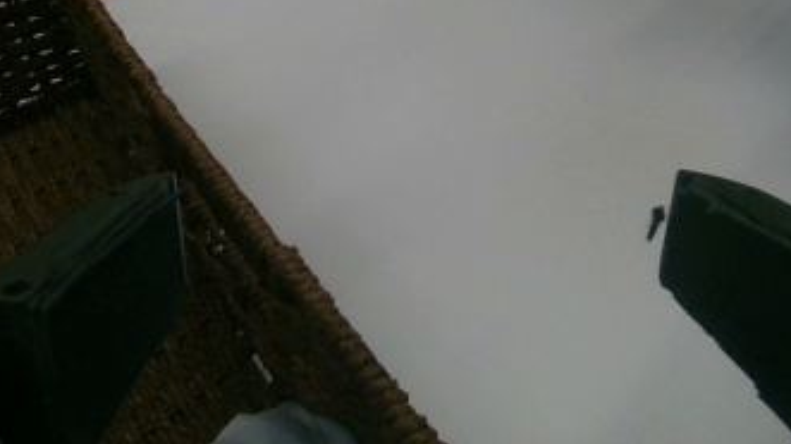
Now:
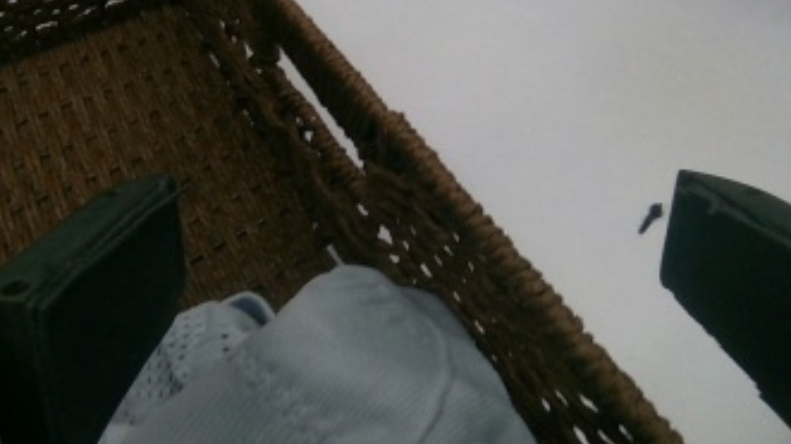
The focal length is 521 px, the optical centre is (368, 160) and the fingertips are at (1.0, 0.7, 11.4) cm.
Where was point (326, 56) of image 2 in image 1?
[216, 185]
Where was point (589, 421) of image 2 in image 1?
out of view
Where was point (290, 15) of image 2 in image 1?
[180, 139]
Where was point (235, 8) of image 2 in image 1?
[136, 119]
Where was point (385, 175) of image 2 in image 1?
[284, 308]
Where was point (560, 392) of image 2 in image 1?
out of view
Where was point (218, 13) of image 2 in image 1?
[125, 118]
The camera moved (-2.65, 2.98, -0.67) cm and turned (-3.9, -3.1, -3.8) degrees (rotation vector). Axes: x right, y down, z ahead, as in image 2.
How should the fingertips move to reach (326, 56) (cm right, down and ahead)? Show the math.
In image 1: (216, 185)
Lens distortion: small
With the camera's turn undone = (216, 185) rotated by (3.9, 3.1, 3.8) degrees = (246, 140)
Shift in y = 140 - 56 = 84 px
Pixels from centre = 140 - 160 = -20 px
Depth = (focal length × move down - pixels from centre × move ahead) / shift = (521 × 2.98 - (-20) × (-0.67)) / 84 = (1552.58 - 13.4) / 84 = 1539.18 / 84 = 18.3 cm
Right of the camera = (x - centre x) × depth / focal length = (326 - 368) × 18.3 / 521 = -1.5 cm
Down from the camera = (y - centre y) × depth / focal length = (56 - 160) × 18.3 / 521 = -3.7 cm
Offset = (right, down, depth) - fingertips = (-1.5, -3.7, 18.3) - (1.0, 0.7, 11.4) = (-2.5, -4.4, 6.9) cm
Between the fingers? no
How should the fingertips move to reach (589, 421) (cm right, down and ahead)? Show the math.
In image 1: out of view, so can't triangulate
Estimated depth ≈ 13.3 cm
Right of the camera = (x - centre x) × depth / focal length = (589 - 368) × 13.3 / 521 = 5.6 cm
Down from the camera = (y - centre y) × depth / focal length = (421 - 160) × 13.3 / 521 = 6.7 cm
Offset = (right, down, depth) - fingertips = (5.6, 6.7, 13.3) - (1.0, 0.7, 11.4) = (4.6, 6.0, 1.9) cm
Between the fingers? no
